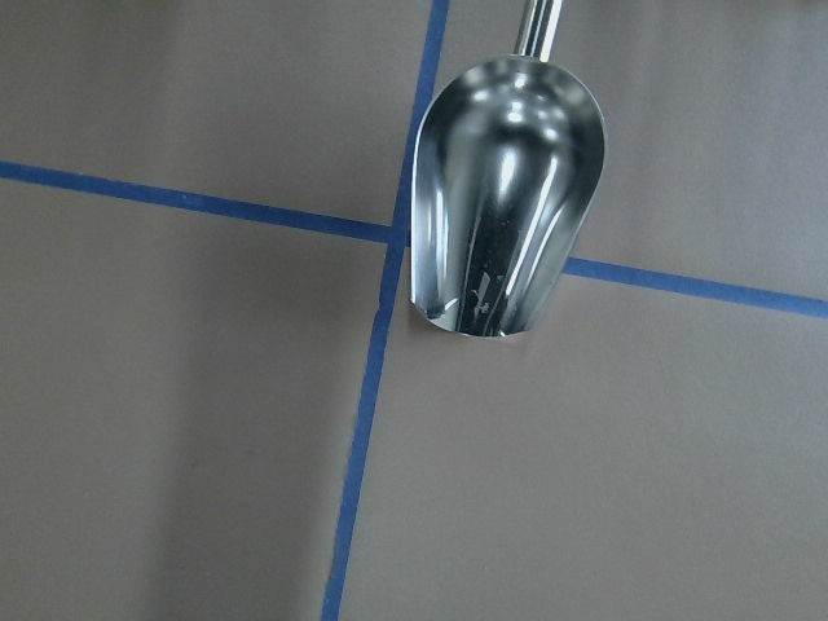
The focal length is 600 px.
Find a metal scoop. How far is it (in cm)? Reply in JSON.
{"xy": [510, 141], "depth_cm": 30.7}
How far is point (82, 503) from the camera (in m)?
0.348
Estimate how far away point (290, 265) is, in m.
0.347
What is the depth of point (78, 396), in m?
0.348
